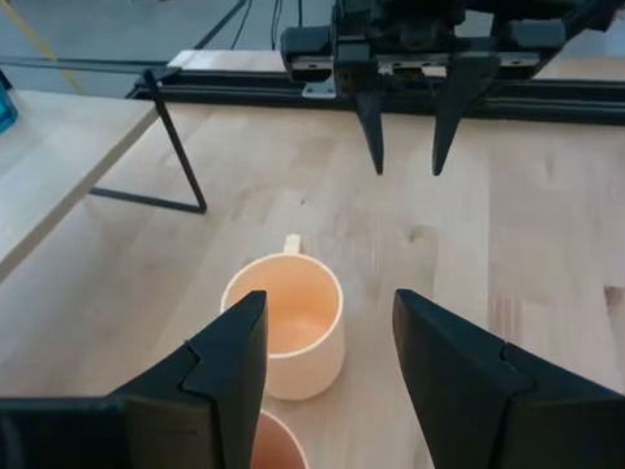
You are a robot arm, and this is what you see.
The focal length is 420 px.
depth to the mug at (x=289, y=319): 36.4 centimeters
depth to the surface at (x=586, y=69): 59.4 centimeters
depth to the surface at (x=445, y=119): 29.1 centimeters
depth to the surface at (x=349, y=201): 48.2 centimeters
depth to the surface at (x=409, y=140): 54.8 centimeters
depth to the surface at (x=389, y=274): 40.8 centimeters
